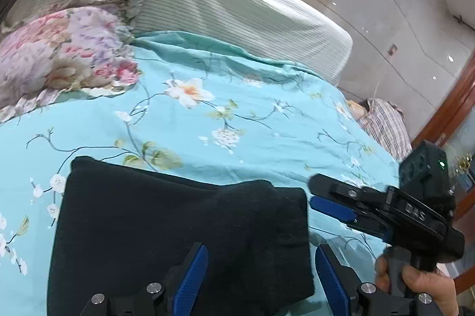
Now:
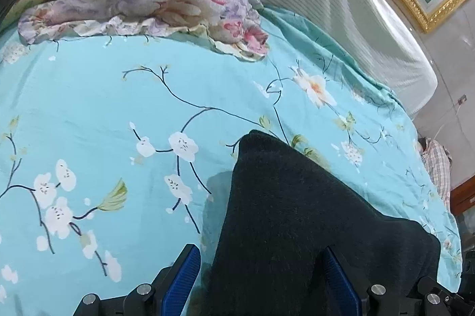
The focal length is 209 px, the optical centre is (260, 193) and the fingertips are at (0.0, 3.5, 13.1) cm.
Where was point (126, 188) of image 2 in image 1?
[28, 219]
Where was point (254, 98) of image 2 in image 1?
[112, 126]
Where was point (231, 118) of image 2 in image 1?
[92, 150]
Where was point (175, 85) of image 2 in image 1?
[56, 141]
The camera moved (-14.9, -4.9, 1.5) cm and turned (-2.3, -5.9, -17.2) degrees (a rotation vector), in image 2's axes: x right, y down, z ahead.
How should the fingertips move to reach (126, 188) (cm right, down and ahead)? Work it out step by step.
Match in image 1: (28, 219)
Lens distortion: too large to triangulate
Estimated depth ≈ 12.9 cm
Right of the camera ≈ -9.8 cm
Down from the camera ≈ -0.4 cm
Offset = (right, down, depth) - fingertips = (-9.8, -0.4, 12.9) - (0.0, 3.5, 13.1) = (-9.8, -3.9, -0.2) cm
Between the fingers? no
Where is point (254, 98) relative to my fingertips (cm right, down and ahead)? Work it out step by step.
Match in image 1: (112, 126)
Lens distortion: too large to triangulate
Estimated depth ≈ 24.9 cm
Right of the camera ≈ -0.8 cm
Down from the camera ≈ -12.2 cm
Offset = (right, down, depth) - fingertips = (-0.8, -12.2, 24.9) - (0.0, 3.5, 13.1) = (-0.8, -15.7, 11.8) cm
Between the fingers? no
